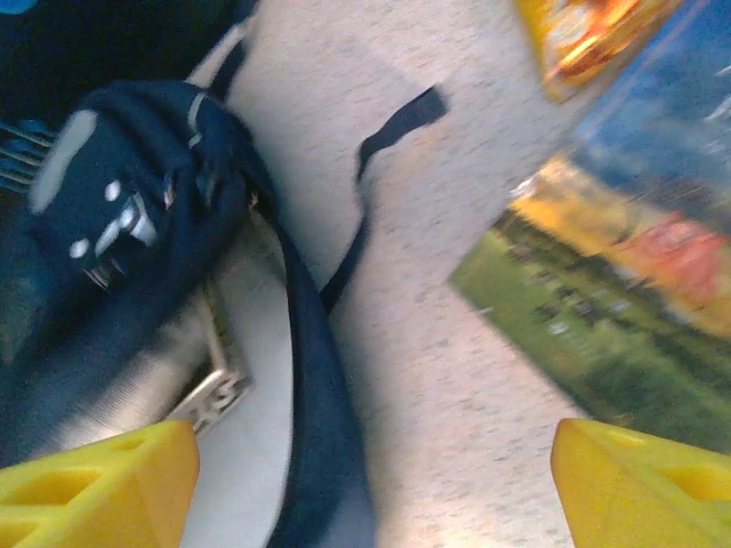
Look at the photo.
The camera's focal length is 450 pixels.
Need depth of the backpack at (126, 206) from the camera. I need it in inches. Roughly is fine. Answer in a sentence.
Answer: The camera is separated from the backpack at (126, 206) by 12 inches.
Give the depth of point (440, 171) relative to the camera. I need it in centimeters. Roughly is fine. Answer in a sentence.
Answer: The camera sees point (440, 171) at a depth of 29 centimeters.
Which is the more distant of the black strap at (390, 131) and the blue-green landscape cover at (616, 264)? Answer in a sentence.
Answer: Looking at the black strap at (390, 131) and the blue-green landscape cover at (616, 264), the one further back is the black strap.
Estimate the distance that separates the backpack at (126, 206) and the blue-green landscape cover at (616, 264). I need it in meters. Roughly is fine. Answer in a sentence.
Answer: Between the backpack at (126, 206) and the blue-green landscape cover at (616, 264), the distance is 0.31 meters.
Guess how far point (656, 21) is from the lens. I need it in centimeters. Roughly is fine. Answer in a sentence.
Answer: From the lens, point (656, 21) is about 22 centimeters away.
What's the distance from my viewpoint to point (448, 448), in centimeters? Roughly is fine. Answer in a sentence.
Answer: Measured from the camera, point (448, 448) is 24 centimeters away.
